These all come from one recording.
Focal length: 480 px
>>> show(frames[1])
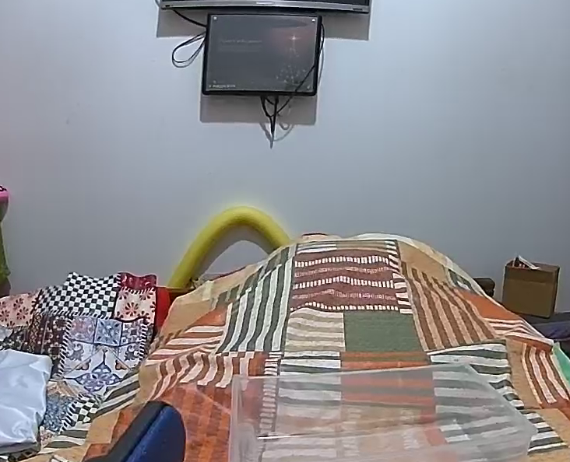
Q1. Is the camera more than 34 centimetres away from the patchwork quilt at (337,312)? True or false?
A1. True.

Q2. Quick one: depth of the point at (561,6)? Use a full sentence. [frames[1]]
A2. The distance from the camera to the point at (561,6) is 160.4 centimetres.

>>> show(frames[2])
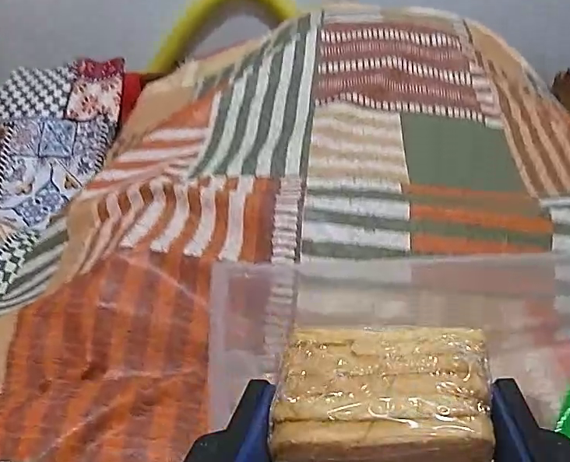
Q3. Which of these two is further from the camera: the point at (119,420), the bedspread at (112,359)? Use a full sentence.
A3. For the point at (119,420) versus the bedspread at (112,359), the deeper object is the bedspread at (112,359).

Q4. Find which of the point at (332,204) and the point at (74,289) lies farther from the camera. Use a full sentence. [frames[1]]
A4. Out of the point at (332,204) and the point at (74,289), the one further from the camera is the point at (332,204).

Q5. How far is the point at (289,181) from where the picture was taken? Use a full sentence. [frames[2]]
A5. The point at (289,181) lies at roughly 37.8 centimetres from the camera.

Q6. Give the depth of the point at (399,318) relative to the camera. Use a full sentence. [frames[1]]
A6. The estimated depth of the point at (399,318) from the camera is 72.1 centimetres.

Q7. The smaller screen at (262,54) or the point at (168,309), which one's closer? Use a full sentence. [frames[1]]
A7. Of the point at (168,309) and the smaller screen at (262,54), the lower depth value goes to the point at (168,309).

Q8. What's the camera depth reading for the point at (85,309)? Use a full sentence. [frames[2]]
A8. The scene depth at the point at (85,309) is 28.6 centimetres.

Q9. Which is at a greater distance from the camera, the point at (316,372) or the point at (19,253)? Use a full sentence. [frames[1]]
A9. Between the point at (316,372) and the point at (19,253), the more distant from the lens is the point at (19,253).

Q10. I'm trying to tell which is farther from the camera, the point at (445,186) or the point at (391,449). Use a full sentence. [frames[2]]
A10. Of the point at (445,186) and the point at (391,449), the more remote from the camera is the point at (445,186).

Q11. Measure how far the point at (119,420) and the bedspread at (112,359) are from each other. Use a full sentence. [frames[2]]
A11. distance from the point at (119,420) to the bedspread at (112,359) is roughly 5.1 centimetres

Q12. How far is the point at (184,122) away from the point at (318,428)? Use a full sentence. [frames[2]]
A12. Taking depth into account, the point at (184,122) and the point at (318,428) are 43.9 centimetres apart.

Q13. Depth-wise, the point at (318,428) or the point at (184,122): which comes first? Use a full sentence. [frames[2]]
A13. Between the point at (318,428) and the point at (184,122), the one closer to the camera is the point at (318,428).

